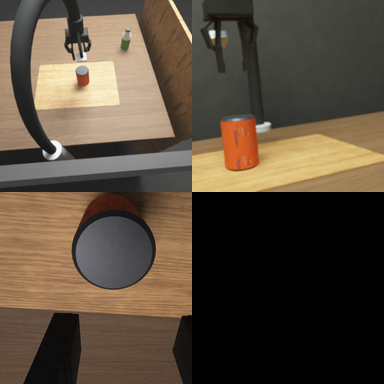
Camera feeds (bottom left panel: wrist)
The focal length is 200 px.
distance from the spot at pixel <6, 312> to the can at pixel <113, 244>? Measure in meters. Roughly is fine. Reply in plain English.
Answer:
The vector from the spot at pixel <6, 312> to the can at pixel <113, 244> has a length of 0.26 m.
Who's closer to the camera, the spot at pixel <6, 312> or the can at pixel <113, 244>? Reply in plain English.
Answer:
For the spot at pixel <6, 312> versus the can at pixel <113, 244>, closer to the camera is the can at pixel <113, 244>.
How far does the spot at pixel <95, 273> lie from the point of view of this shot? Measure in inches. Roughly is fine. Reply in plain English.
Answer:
The range from the camera to the spot at pixel <95, 273> is 7 in.
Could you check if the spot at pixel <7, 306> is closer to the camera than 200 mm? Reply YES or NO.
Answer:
NO
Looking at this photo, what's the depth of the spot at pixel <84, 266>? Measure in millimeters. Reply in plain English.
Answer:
The distance from the camera to the spot at pixel <84, 266> is 182 mm.
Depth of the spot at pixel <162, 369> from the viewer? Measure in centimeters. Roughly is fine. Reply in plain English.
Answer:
The depth of the spot at pixel <162, 369> is 42 cm.
